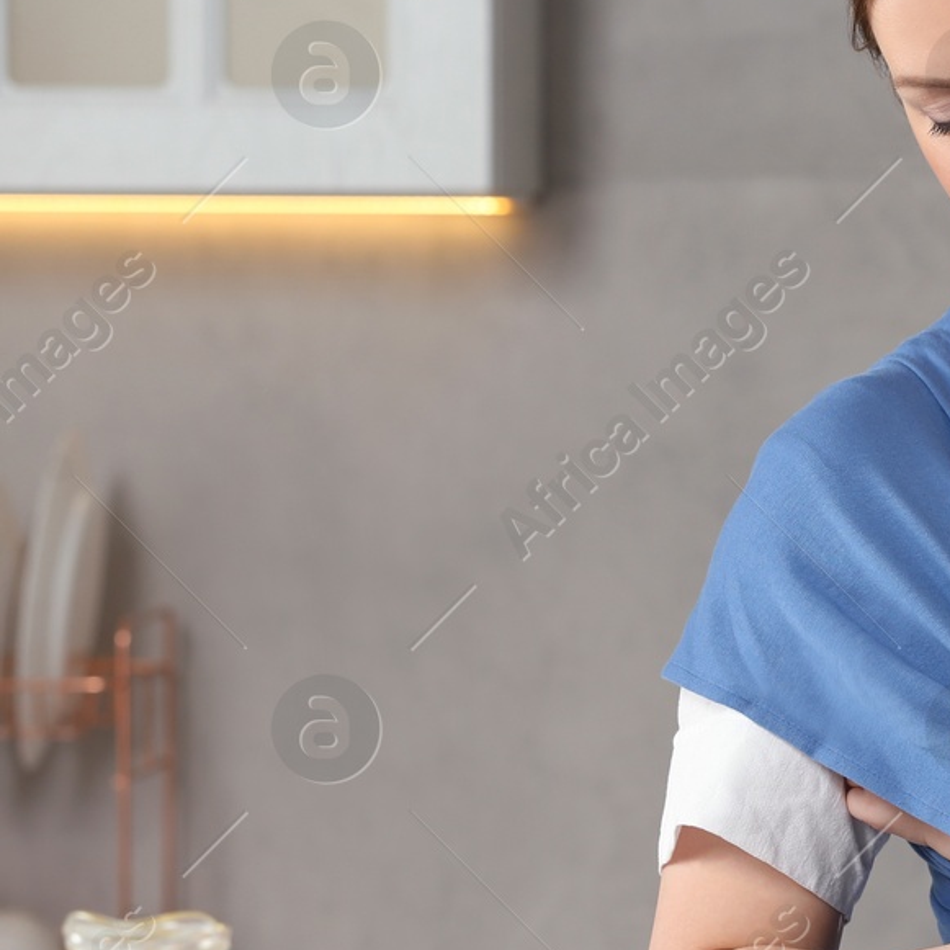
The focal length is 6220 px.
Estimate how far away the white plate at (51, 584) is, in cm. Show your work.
Edges: (76, 439), (36, 768)
True span ~ 34.1 cm
Apparent span = sqrt((76 - 36)**2 + (768 - 439)**2) = 331 px
Distance = focal length * true span / apparent span = 6220 * 34.1 / 331 = 640.8 cm
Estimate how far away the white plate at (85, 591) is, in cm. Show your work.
Edges: (92, 486), (69, 675)
True span ~ 19.6 cm
Apparent span = sqrt((92 - 69)**2 + (675 - 486)**2) = 190 px
Distance = focal length * true span / apparent span = 6220 * 19.6 / 190 = 641.6 cm
